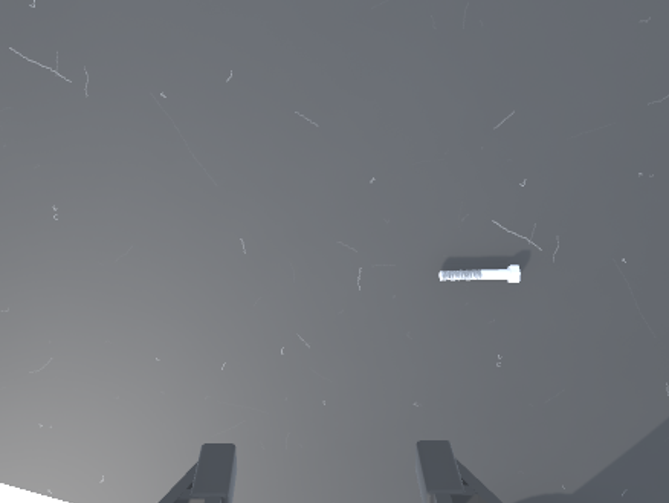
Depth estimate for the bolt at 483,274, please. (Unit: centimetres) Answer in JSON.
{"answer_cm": 36.2}
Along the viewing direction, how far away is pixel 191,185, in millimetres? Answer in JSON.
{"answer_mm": 350}
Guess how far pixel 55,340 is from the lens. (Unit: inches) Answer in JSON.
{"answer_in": 14.8}
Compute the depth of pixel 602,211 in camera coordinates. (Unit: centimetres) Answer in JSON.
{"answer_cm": 35.8}
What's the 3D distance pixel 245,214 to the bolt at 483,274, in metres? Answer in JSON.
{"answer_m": 0.117}
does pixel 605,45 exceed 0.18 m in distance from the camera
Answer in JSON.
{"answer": true}
